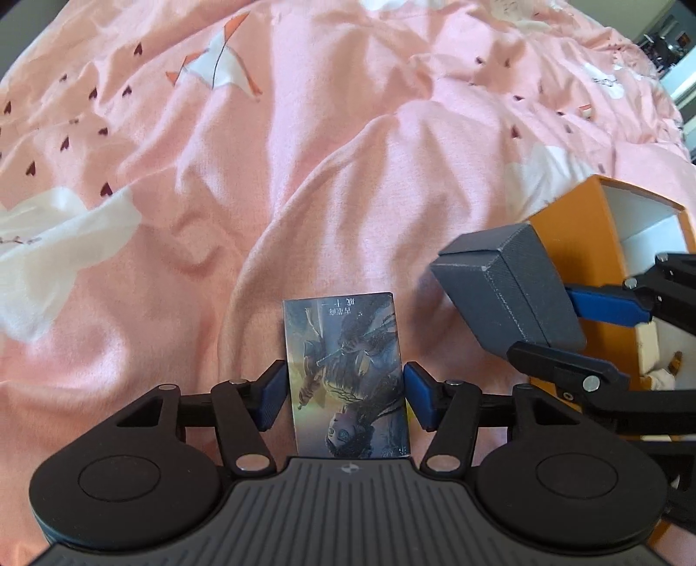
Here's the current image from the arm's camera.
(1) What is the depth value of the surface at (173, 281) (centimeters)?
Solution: 16
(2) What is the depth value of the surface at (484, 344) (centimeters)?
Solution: 17
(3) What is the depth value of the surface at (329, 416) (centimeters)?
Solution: 14
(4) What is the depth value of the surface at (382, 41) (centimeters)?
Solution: 26
